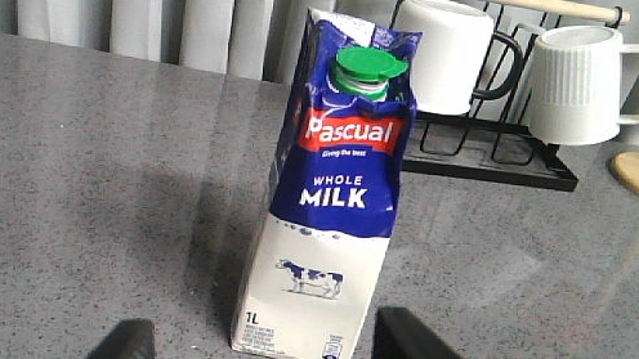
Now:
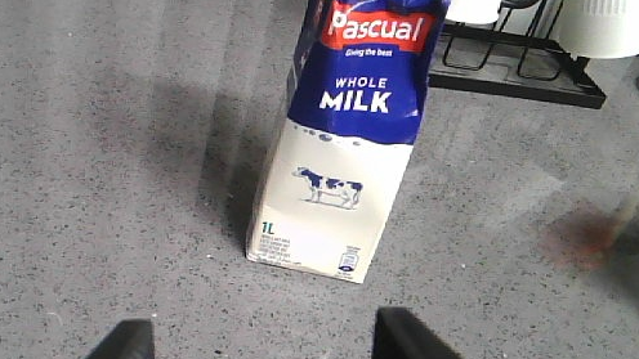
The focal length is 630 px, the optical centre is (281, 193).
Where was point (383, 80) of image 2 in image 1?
[358, 178]
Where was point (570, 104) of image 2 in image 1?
[544, 188]
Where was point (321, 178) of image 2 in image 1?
[303, 269]
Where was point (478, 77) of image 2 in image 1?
[454, 163]
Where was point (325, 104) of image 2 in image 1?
[304, 201]
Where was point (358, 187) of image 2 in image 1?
[339, 278]
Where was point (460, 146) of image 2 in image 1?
[439, 230]
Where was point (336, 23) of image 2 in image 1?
[313, 128]
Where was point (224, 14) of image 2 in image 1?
[211, 104]
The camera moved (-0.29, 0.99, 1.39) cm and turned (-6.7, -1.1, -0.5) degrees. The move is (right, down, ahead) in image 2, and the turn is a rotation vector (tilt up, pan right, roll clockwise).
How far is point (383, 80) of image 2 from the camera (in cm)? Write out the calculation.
Same point in image 1: (358, 178)
Lens distortion: small
Without the rotation = (358, 178) rotated by (6.7, 1.1, 0.5) degrees = (372, 104)
Disparity in y = 104 - 80 = 24 px
Pixels from centre = 104 - 193 = -89 px
Depth = (focal length · move down - pixels from centre · move ahead) / disparity = (630 · 0.99 - (-89) · 1.39) / 24 = (623.7 - (-123.71)) / 24 = 747.41 / 24 = 31.1 cm
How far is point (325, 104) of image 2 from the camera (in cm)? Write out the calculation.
Same point in image 1: (304, 201)
Lens distortion: small
Without the rotation = (304, 201) rotated by (6.7, 1.1, 0.5) degrees = (317, 127)
Disparity in y = 127 - 104 = 23 px
Pixels from centre = 127 - 193 = -66 px
Depth = (focal length · move down - pixels from centre · move ahead) / disparity = (630 · 0.99 - (-66) · 1.39) / 23 = (623.7 - (-91.74)) / 23 = 715.44 / 23 = 31.1 cm
